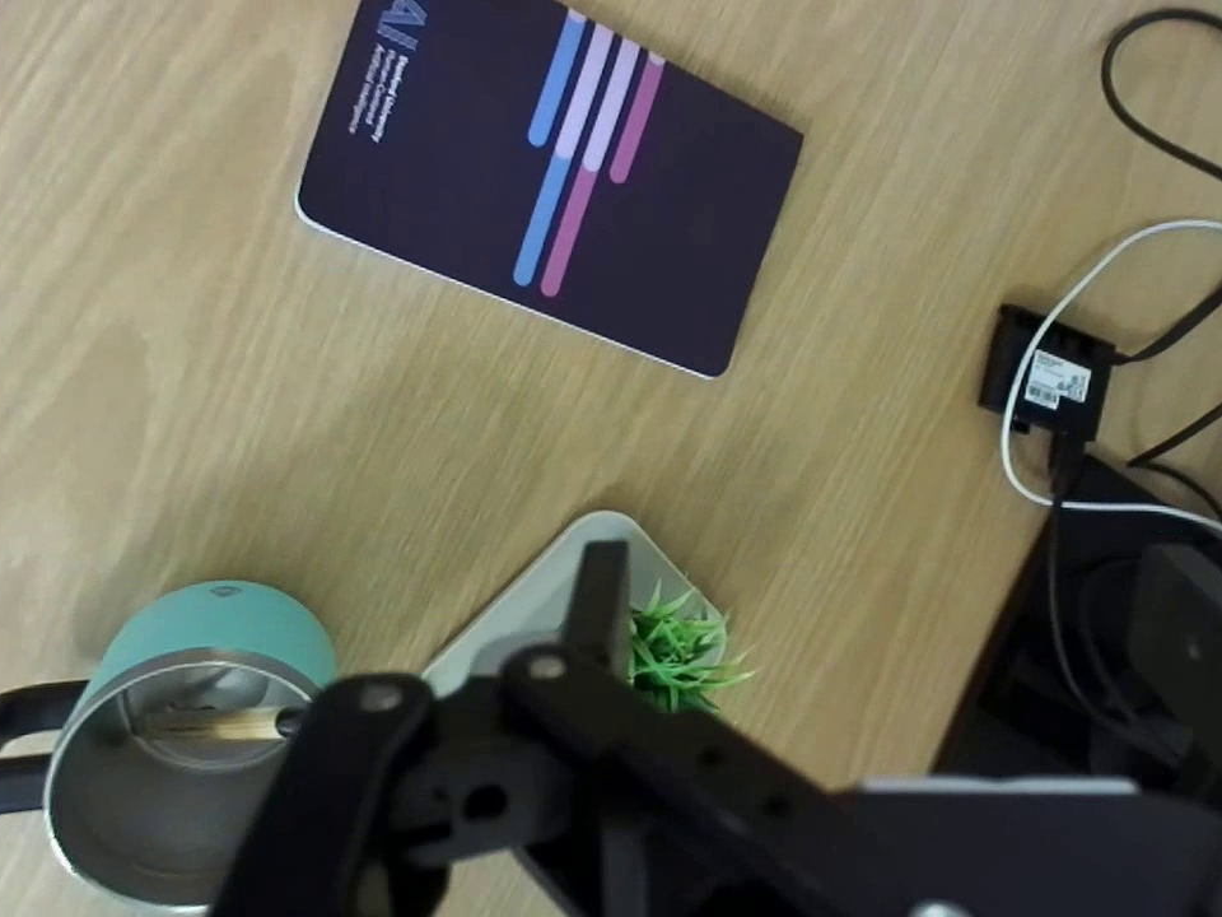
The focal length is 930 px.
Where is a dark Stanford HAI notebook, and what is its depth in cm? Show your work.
Location: (530, 161)
Edges: (337, 76), (766, 242)
Size in the image = sqrt((766 - 337)**2 + (242 - 76)**2) = 460 px
True size ~ 20.2 cm
Depth = focal length * true size / size in the image = 930 * 20.2 / 460 = 40.8 cm
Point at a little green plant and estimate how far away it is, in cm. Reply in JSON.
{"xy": [677, 632], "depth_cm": 40.2}
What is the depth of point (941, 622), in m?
0.557
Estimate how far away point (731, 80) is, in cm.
44.9
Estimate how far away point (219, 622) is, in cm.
32.5
